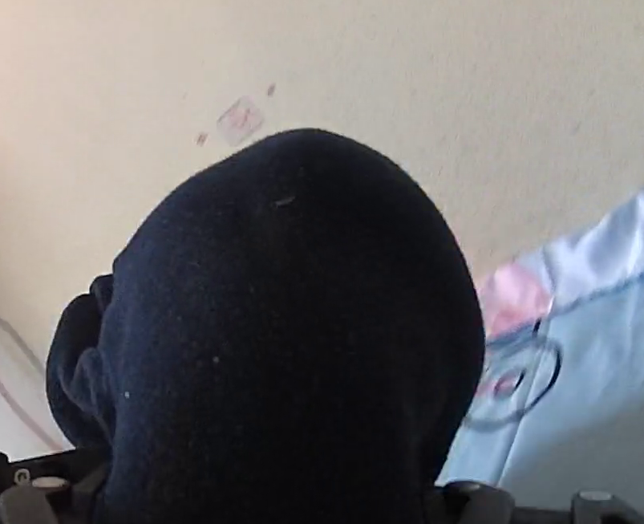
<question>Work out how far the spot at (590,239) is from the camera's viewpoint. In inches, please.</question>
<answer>roughly 13.8 in</answer>
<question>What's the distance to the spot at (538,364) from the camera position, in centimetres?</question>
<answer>roughly 31.4 cm</answer>
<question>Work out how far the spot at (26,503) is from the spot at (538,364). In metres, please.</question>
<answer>roughly 0.291 m</answer>
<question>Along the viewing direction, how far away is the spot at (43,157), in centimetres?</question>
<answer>roughly 54.2 cm</answer>
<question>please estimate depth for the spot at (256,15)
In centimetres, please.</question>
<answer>roughly 38.6 cm</answer>
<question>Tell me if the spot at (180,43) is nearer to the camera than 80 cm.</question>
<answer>yes</answer>
